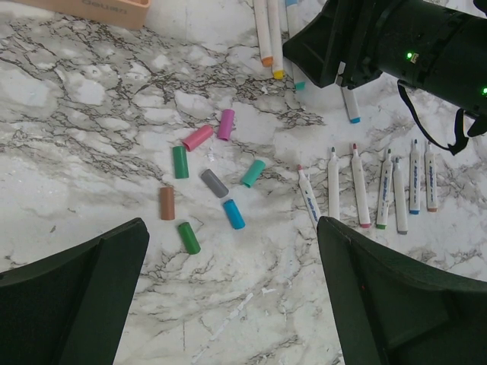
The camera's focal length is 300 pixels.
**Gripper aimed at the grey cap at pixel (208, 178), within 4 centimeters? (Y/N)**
N

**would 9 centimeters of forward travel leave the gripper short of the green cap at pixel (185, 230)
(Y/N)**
N

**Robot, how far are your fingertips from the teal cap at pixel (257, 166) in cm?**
17.2 centimeters

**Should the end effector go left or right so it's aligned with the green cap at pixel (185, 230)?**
left

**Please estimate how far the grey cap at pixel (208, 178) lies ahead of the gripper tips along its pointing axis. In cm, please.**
11.3 centimeters

